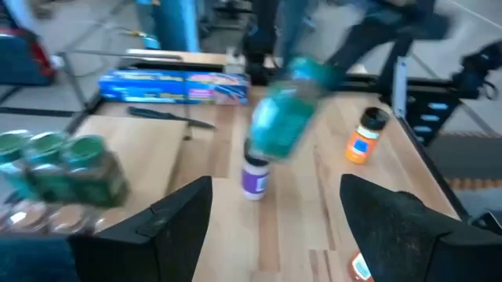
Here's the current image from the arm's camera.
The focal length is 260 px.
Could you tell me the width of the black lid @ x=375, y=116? I'd estimate 40 mm.
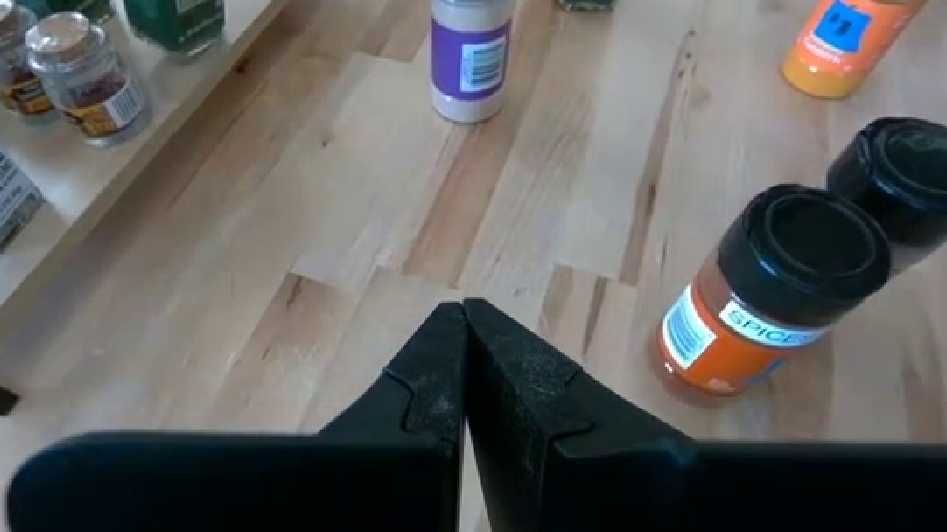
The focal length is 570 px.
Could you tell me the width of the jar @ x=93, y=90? I'd estimate 39 mm.
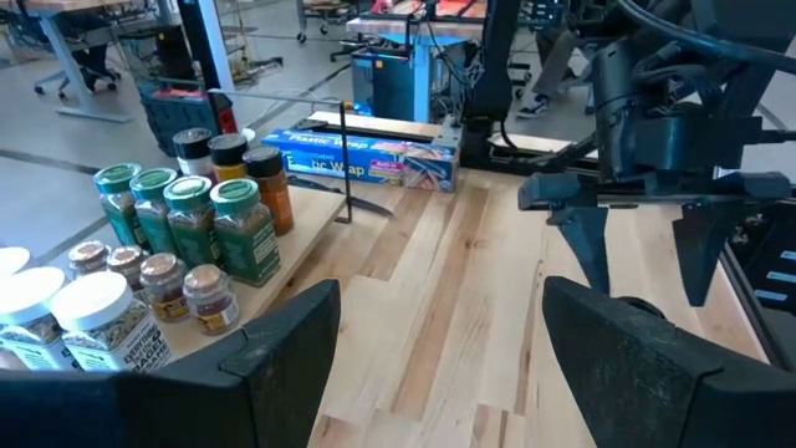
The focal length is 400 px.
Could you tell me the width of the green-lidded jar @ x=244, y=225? I'd estimate 52 mm.
